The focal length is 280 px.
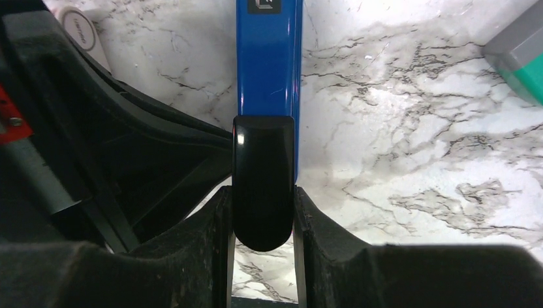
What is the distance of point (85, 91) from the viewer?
0.076 m

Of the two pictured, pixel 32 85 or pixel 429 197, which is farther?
pixel 429 197

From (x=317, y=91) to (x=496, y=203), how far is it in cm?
13.5

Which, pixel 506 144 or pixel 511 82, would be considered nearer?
pixel 511 82

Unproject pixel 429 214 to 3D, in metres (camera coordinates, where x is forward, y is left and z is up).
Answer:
(0.188, -0.107, -0.041)

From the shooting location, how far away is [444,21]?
13.9cm

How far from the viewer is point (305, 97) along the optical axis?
0.166 metres

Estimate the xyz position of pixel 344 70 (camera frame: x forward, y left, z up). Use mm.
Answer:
(156, -41, 46)

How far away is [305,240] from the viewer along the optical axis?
0.096 metres

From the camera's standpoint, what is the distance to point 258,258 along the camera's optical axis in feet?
0.756

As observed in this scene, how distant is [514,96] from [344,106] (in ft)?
0.292

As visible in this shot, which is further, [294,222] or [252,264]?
[252,264]

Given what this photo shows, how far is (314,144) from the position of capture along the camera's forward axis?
178 millimetres

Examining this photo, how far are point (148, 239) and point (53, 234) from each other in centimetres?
5.2

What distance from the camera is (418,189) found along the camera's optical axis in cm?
18.1

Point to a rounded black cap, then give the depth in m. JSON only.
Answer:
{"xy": [262, 188], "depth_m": 0.123}

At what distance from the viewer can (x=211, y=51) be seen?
0.163 meters

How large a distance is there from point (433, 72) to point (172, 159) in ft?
0.461
